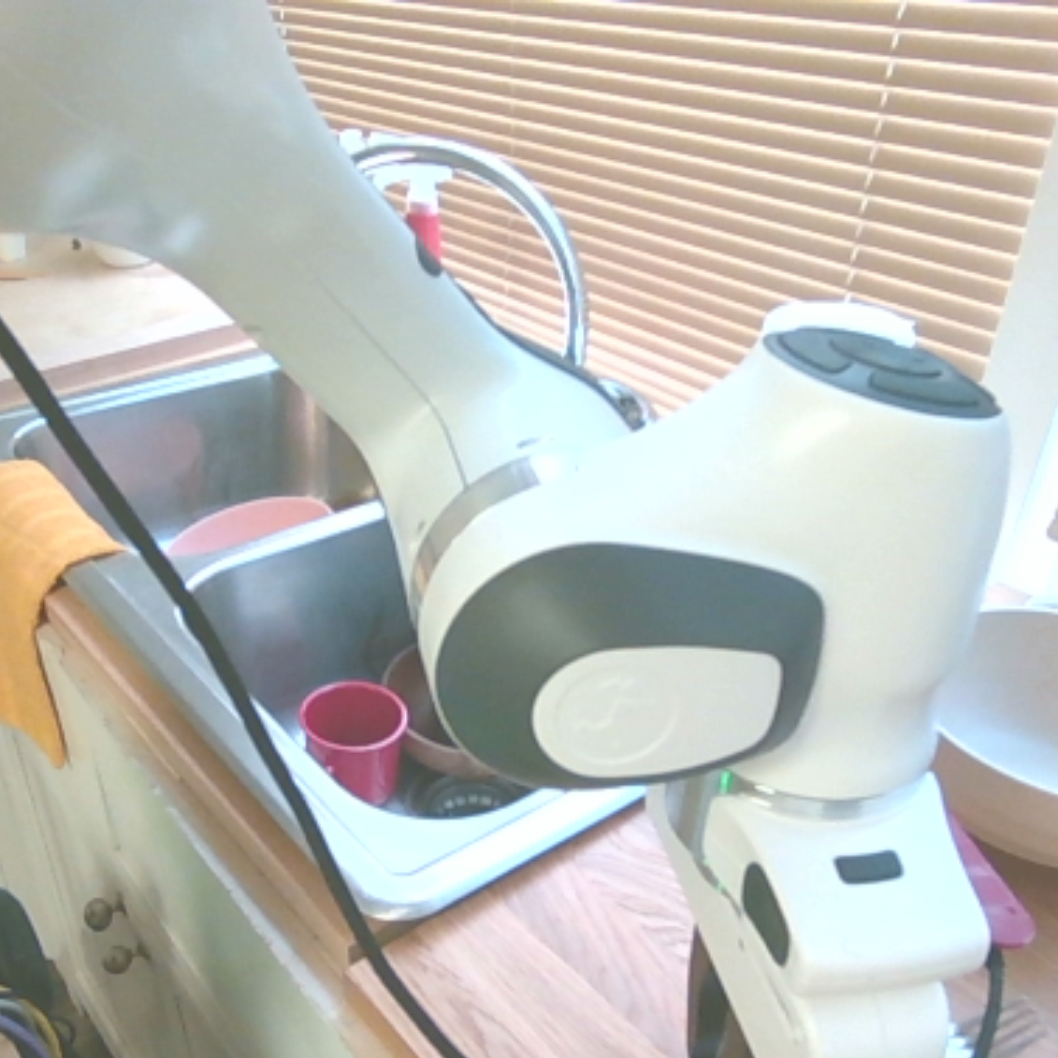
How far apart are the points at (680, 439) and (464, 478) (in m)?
0.068
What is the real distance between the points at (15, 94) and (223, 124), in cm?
6.9
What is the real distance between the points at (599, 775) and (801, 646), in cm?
6.6
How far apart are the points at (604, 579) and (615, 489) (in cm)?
2.9
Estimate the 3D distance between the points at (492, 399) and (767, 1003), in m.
0.232
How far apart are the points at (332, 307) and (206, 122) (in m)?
0.095
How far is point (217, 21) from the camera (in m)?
0.232
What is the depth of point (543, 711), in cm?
30.2
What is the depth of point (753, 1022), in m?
0.407
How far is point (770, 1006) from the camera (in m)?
0.390
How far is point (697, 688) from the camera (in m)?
0.299
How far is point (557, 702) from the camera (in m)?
0.300
